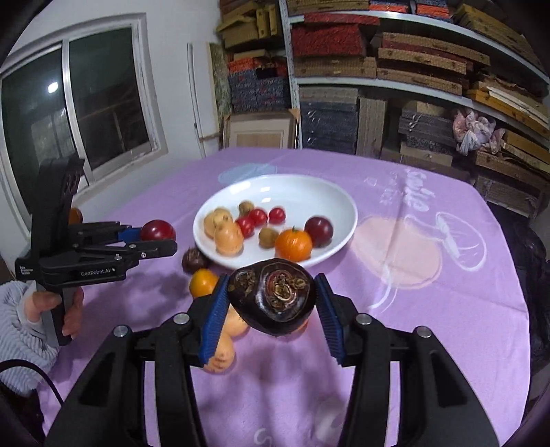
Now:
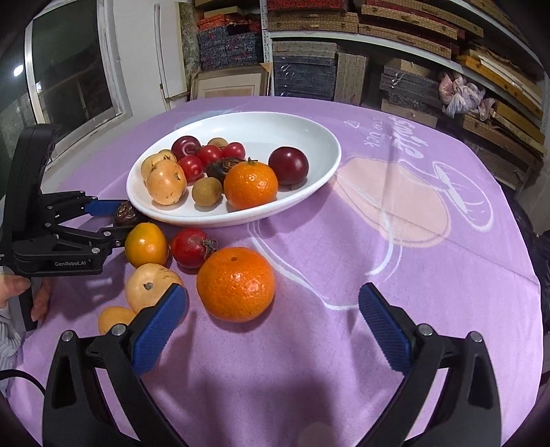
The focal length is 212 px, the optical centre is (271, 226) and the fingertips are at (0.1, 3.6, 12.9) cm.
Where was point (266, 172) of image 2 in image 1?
[305, 237]
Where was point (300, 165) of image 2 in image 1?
[327, 230]
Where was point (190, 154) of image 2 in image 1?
[243, 215]
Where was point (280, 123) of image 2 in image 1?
[313, 190]
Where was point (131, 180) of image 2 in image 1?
[197, 231]
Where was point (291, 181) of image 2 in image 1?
[320, 241]
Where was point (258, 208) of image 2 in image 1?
[298, 263]
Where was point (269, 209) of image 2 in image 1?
[306, 264]
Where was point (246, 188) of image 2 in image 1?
[291, 249]
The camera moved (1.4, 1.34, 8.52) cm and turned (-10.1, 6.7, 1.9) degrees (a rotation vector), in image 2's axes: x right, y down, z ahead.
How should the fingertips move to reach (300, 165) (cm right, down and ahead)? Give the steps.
Same point in image 1: (327, 230)
Lens distortion: too large to triangulate
Depth: about 19.1 cm
Right of the camera: about 2.7 cm
Down from the camera: about -5.7 cm
Offset = (right, down, depth) - fingertips = (2.7, -5.7, 19.1) - (0.1, 3.6, 12.9) = (2.6, -9.3, 6.2) cm
Between the fingers? no
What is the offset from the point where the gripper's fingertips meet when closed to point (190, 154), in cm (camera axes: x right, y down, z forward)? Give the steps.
Same point in image 1: (243, 215)
Lens distortion: too large to triangulate
Depth: about 23.4 cm
Right of the camera: about -9.9 cm
Down from the camera: about -8.7 cm
Offset = (right, down, depth) - fingertips = (-9.9, -8.7, 23.4) - (0.1, 3.6, 12.9) = (-10.0, -12.3, 10.5) cm
Between the fingers? no
